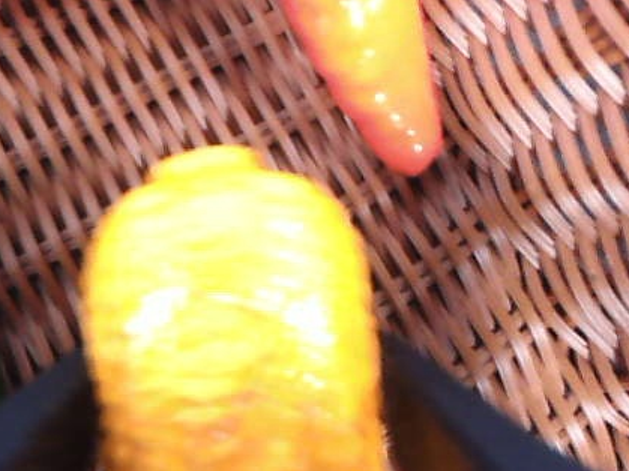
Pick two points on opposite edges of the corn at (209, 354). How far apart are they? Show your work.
Physical size ≈ 4.3 cm
Opposite edges: (89, 363), (378, 342)
Size in pixels = sqrt((378 - 89)^2 + (363 - 342)^2) = 290 px
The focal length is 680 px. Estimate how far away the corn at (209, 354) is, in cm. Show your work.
Depth = focal length * physical size / size in pixels = 680 * 4.3 / 290 = 10.1 cm
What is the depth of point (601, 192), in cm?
12.3
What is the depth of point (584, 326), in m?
0.14
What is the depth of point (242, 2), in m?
0.15
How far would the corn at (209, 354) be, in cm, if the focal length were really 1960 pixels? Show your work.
Depth = focal length * physical size / size in pixels = 1960 * 4.3 / 290 = 29.1 cm
